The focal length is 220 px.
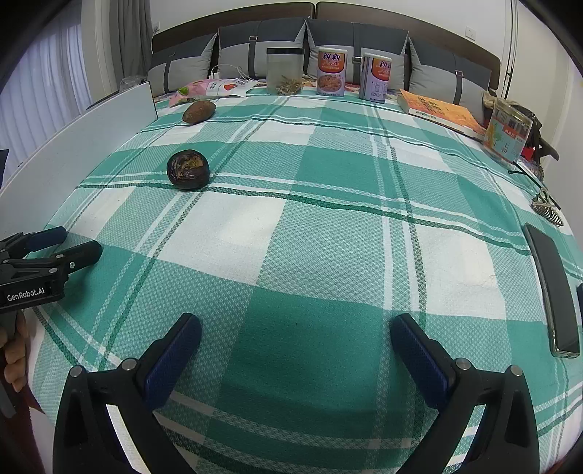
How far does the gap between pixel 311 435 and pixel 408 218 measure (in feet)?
0.53

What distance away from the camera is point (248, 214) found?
161 millimetres

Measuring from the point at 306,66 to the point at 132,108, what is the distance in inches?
42.73

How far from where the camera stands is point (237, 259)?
135mm

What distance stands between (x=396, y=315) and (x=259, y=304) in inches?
2.99

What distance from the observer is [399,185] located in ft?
0.62

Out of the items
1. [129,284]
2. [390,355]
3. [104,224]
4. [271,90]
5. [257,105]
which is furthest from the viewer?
[271,90]

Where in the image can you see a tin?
(508, 130)

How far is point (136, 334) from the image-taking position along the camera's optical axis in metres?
0.10

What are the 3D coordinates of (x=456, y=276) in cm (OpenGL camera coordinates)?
(11.3, -1.8, -12.6)

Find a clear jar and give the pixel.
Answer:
(285, 71)

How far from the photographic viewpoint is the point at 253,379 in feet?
0.30

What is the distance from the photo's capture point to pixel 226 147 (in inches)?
9.19

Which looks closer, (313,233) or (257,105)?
(313,233)

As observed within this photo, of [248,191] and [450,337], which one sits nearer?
[450,337]

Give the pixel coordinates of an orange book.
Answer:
(441, 111)

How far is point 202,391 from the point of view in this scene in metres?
0.09

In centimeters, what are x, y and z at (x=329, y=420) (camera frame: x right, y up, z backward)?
(1.6, -7.6, -7.9)

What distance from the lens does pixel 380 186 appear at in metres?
0.19

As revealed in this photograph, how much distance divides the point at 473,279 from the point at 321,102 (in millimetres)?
400

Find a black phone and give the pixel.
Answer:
(554,288)
